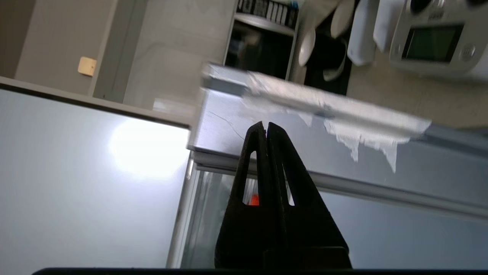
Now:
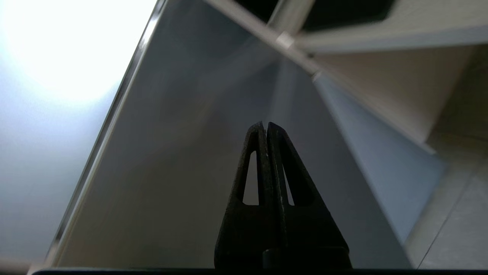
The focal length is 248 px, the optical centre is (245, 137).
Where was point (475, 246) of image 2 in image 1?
out of view
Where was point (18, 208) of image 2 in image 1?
out of view
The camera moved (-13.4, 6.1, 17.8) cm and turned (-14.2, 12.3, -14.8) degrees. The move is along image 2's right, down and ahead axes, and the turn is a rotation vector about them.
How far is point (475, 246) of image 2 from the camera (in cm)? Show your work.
Same point in image 1: out of view, so can't triangulate
Estimated depth ~ 84.7 cm
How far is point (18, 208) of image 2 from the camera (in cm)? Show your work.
Same point in image 1: out of view, so can't triangulate
Estimated depth ~ 43.6 cm
